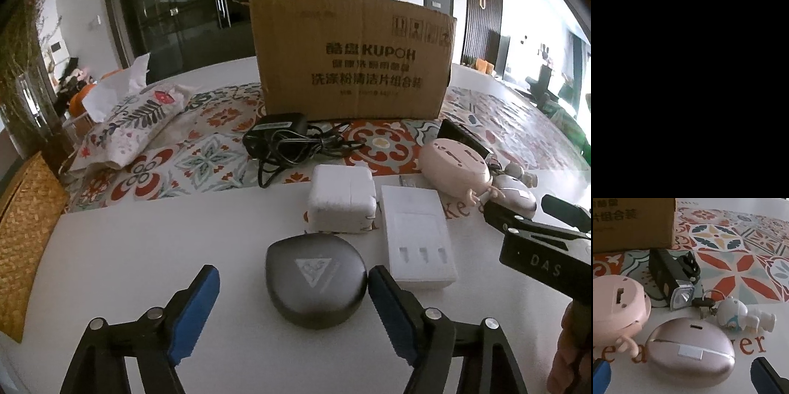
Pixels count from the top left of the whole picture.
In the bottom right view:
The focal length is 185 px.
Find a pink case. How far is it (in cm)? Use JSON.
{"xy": [691, 352], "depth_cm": 11.2}
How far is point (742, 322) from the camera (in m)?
0.143
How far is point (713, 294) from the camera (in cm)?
18.8
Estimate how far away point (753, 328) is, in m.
0.141
